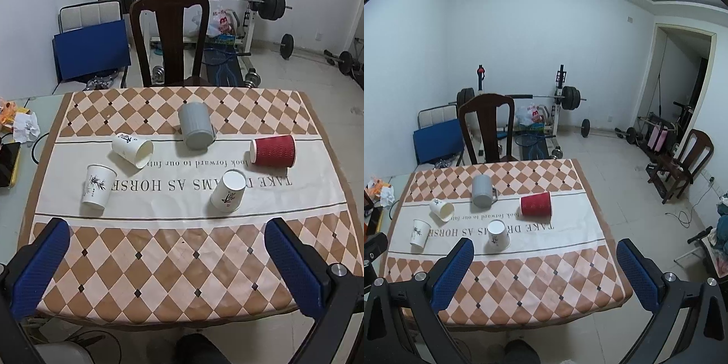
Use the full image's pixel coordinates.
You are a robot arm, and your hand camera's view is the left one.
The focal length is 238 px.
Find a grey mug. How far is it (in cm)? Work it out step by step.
Position in the image: (196, 125)
Opposite edges: (191, 102), (202, 150)
Apparent size = sqrt((202 - 191)^2 + (150 - 102)^2) = 49 px
Actual size ≈ 12.6 cm
Distance from the camera = focal length * actual size / apparent size = 238 * 12.6 / 49 = 61.2 cm
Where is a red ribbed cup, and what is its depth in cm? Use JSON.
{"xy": [273, 151], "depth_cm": 53.0}
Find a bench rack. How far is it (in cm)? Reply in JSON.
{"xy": [248, 34], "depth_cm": 198.3}
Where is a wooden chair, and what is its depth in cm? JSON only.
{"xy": [170, 36], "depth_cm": 111.3}
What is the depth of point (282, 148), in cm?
52.4
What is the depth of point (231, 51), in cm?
192.0
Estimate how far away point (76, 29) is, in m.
1.18
